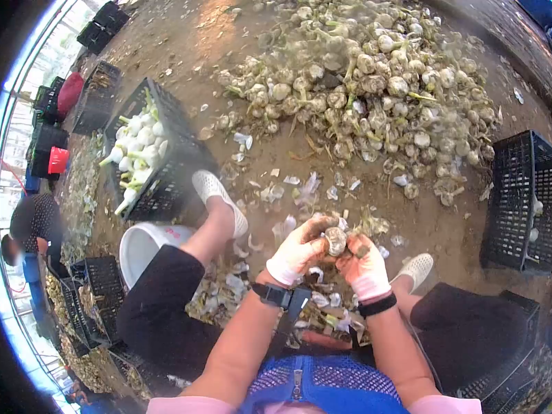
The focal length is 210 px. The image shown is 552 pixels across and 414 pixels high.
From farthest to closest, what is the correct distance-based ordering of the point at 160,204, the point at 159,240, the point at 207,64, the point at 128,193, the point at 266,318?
the point at 207,64, the point at 160,204, the point at 128,193, the point at 159,240, the point at 266,318

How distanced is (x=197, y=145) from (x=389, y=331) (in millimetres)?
705

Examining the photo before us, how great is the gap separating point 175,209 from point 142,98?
1.487 ft

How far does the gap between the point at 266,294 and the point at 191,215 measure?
0.551 m

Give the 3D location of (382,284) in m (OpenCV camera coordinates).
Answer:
(0.173, 0.131, 0.301)

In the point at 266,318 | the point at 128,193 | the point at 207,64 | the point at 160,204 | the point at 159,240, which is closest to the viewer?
the point at 266,318

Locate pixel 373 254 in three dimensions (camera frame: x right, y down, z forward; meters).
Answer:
(0.170, 0.084, 0.336)

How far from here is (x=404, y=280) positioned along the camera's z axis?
0.486 meters

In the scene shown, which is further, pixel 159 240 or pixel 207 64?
pixel 207 64

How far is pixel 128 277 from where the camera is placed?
1.677 feet

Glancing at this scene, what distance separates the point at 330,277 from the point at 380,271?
0.276 m

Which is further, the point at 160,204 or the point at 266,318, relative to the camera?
the point at 160,204

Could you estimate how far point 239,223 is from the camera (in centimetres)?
60.6

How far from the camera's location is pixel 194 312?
58.8cm

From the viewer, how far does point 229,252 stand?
2.204ft

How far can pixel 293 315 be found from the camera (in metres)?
0.350

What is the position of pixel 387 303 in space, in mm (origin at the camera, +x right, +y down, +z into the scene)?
(177, 162, 286)

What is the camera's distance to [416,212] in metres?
0.533

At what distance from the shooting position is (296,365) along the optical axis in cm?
24.3

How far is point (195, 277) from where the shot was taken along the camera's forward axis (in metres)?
0.466

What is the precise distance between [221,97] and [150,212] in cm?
47.7

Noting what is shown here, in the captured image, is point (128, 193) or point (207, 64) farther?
point (207, 64)

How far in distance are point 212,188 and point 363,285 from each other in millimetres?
472
